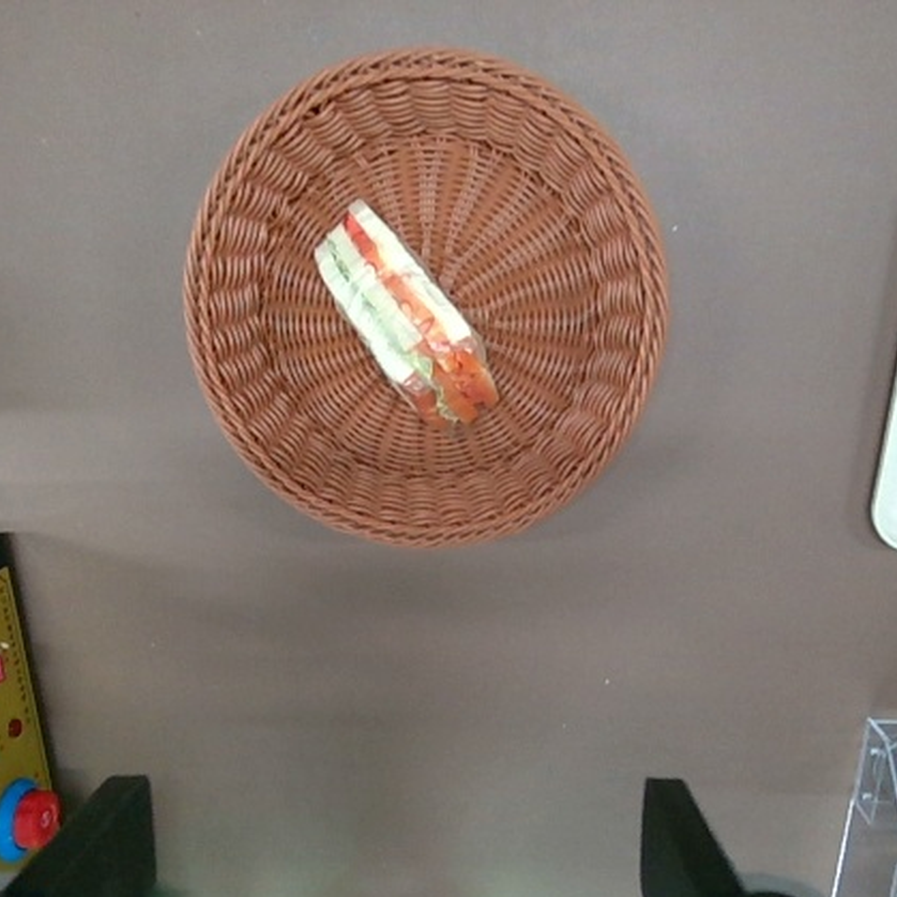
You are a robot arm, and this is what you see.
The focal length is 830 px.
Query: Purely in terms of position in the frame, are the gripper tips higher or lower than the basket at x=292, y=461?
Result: Lower
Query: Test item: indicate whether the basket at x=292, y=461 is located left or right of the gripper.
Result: Left
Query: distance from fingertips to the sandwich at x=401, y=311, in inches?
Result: 13 in
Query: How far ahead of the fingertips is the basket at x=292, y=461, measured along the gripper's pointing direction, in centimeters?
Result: 39 cm
